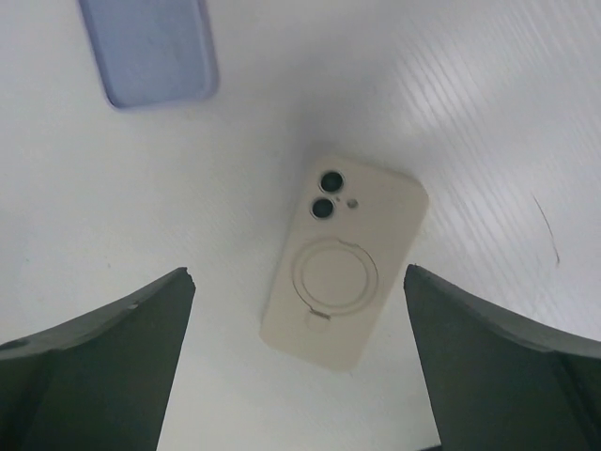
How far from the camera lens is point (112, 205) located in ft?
0.87

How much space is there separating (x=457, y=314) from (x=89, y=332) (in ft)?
0.30

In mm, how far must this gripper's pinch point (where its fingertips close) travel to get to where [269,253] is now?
108

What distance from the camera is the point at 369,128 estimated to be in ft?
0.70

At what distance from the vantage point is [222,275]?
0.27 meters

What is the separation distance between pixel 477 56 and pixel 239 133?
140mm

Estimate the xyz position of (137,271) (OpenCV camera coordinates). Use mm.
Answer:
(-127, 31, 283)

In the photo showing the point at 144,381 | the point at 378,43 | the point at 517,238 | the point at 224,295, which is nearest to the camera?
the point at 144,381

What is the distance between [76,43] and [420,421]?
359 millimetres

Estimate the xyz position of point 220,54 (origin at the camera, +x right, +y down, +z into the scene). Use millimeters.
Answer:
(-48, -104, 215)

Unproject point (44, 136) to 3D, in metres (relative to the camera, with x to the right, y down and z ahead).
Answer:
(-0.182, -0.066, 0.256)

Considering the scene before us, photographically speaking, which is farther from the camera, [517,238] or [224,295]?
[224,295]

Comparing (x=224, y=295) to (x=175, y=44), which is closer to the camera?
(x=175, y=44)

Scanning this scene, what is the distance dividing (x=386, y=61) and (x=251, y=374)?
248 millimetres

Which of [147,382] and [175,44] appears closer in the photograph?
[147,382]

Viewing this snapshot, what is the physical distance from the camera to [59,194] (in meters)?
0.27

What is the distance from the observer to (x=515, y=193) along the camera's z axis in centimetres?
21.2

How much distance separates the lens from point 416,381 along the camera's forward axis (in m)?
0.27

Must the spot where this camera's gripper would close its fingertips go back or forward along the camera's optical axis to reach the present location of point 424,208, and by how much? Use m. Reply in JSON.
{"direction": "forward", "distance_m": 0.067}

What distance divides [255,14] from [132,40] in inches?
3.13

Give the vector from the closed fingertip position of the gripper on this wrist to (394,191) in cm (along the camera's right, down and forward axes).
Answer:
(5.6, -4.1, 6.6)

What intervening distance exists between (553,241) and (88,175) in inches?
12.20

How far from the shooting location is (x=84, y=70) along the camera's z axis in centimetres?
23.4

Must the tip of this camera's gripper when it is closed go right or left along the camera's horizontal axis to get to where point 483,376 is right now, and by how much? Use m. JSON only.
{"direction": "right", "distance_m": 0.044}

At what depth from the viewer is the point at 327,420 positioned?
0.986 feet

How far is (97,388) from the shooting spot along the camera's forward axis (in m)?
0.08

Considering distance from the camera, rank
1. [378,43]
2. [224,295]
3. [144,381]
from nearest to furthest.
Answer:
1. [144,381]
2. [378,43]
3. [224,295]
